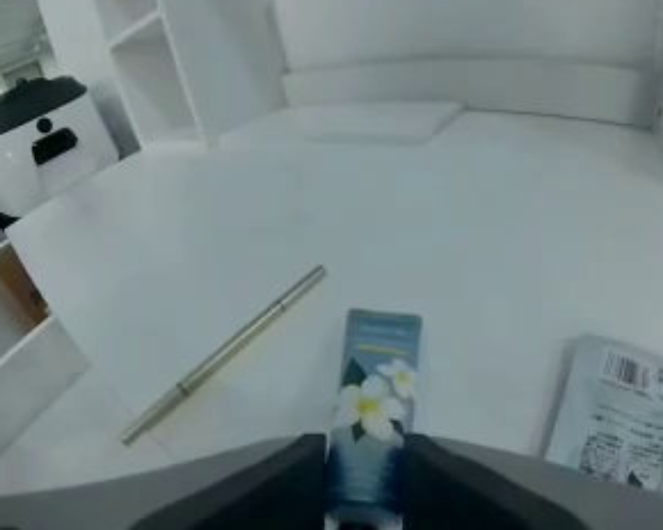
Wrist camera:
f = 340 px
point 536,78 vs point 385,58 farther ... Point 385,58
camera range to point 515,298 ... 184 millimetres
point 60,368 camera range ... 360 millimetres
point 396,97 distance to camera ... 579 millimetres
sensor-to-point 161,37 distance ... 644 millimetres
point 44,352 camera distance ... 345 millimetres
